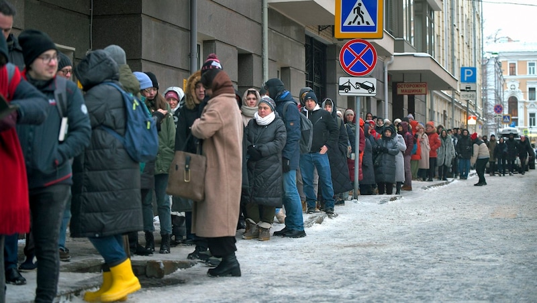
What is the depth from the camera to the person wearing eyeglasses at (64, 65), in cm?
726.6
